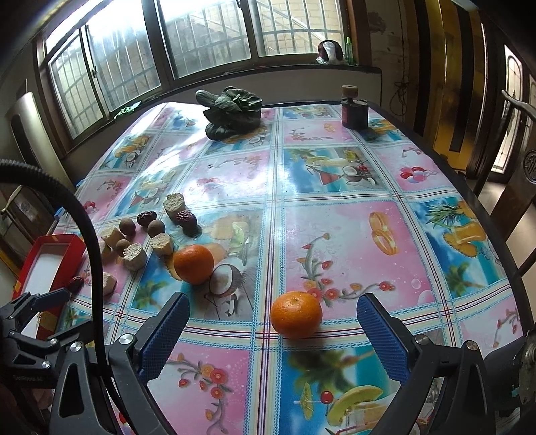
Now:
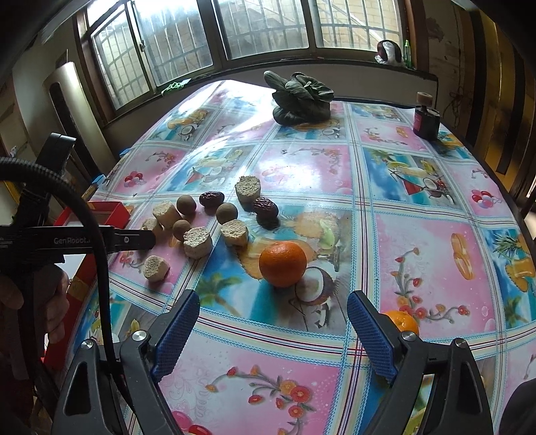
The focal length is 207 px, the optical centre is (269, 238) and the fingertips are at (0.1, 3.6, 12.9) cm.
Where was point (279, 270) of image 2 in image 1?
[186, 270]
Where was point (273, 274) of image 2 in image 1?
[184, 274]
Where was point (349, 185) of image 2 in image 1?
[264, 186]
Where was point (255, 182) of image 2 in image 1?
[179, 198]
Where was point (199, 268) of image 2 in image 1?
[138, 278]
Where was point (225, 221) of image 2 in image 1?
[154, 235]
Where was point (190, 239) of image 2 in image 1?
[128, 254]
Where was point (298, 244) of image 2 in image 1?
[208, 246]
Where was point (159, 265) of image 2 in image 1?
[107, 279]
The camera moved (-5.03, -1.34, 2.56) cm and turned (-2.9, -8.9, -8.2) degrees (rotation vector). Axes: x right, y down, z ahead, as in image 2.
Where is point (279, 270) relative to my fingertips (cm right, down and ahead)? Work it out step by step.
Same point in image 1: (186, 270)
Lens distortion: too large to triangulate
Depth ≈ 13.9 cm
Right of the camera = (x - centre x) * depth / focal length = (279 - 269) * 13.9 / 207 = 0.7 cm
Down from the camera = (y - centre y) * depth / focal length = (270 - 238) * 13.9 / 207 = 2.1 cm
Offset = (right, down, depth) - fingertips = (0.7, 2.1, 13.9) - (0.1, 3.6, 12.9) = (0.6, -1.5, 1.0) cm
Would the fingertips close on that exact spot? maybe
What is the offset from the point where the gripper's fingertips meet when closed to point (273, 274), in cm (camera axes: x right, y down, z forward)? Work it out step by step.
Same point in image 1: (184, 274)
Lens distortion: too large to triangulate
Depth ≈ 14.1 cm
Right of the camera = (x - centre x) * depth / focal length = (273 - 269) * 14.1 / 207 = 0.3 cm
Down from the camera = (y - centre y) * depth / focal length = (274 - 238) * 14.1 / 207 = 2.5 cm
Offset = (right, down, depth) - fingertips = (0.3, 2.5, 14.1) - (0.1, 3.6, 12.9) = (0.2, -1.1, 1.2) cm
Would the fingertips close on that exact spot? maybe
